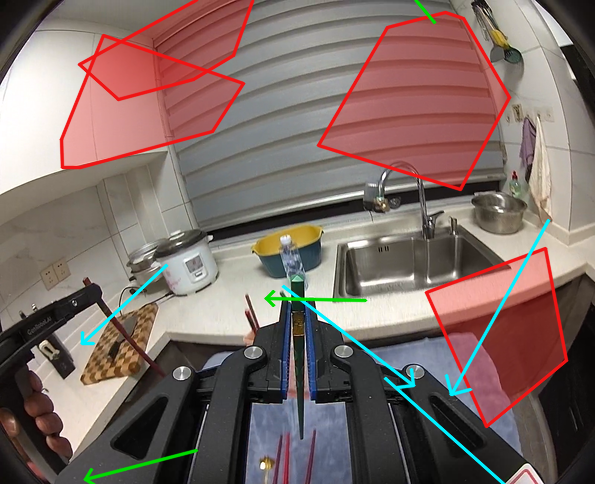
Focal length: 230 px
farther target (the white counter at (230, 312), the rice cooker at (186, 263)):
The rice cooker.
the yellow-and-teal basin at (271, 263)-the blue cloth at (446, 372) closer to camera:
The blue cloth.
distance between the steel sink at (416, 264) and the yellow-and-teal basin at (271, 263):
62.3 cm.
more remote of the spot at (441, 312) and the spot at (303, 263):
The spot at (303, 263).
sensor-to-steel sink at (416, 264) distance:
92.3 cm.
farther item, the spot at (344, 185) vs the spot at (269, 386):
The spot at (344, 185).
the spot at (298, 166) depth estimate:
99.3 cm.
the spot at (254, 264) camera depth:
103.4 cm.
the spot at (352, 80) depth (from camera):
78.5 cm.
